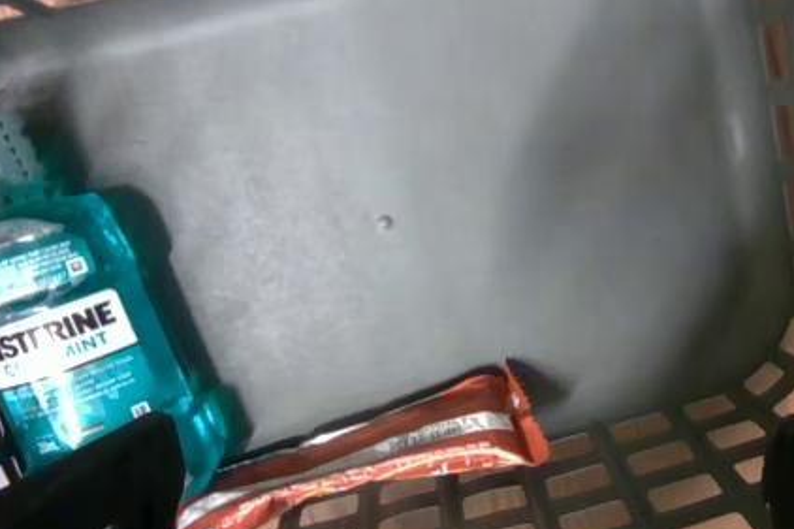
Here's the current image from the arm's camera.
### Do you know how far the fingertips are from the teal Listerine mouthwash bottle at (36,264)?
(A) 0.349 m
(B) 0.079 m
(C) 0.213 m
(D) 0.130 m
(C) 0.213 m

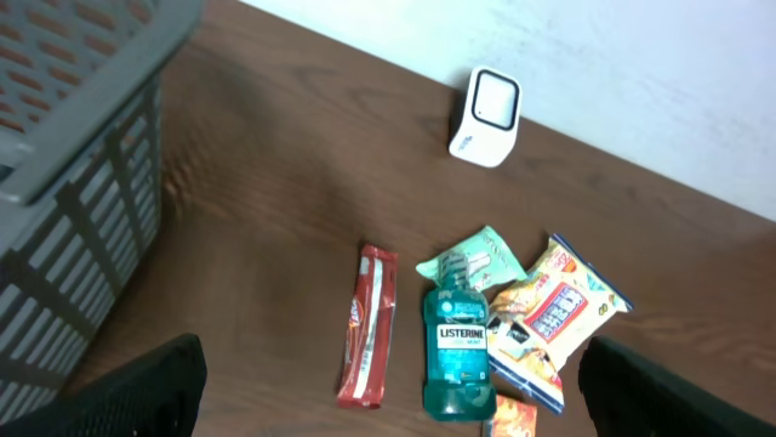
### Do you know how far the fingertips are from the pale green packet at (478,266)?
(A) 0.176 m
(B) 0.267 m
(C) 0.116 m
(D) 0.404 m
(D) 0.404 m

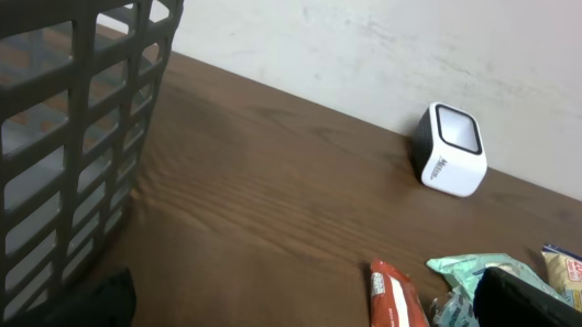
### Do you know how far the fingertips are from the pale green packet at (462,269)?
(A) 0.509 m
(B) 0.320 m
(B) 0.320 m

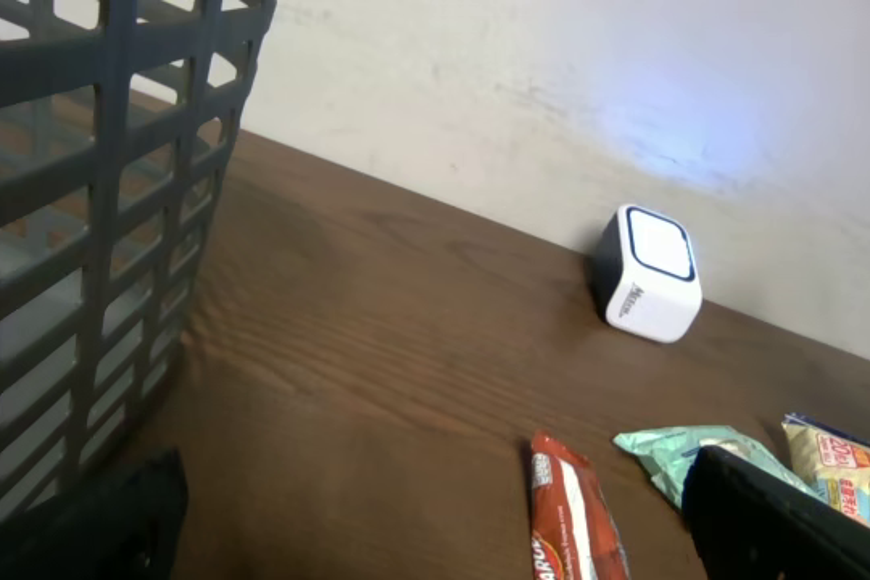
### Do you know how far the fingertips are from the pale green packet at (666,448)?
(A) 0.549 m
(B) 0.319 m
(B) 0.319 m

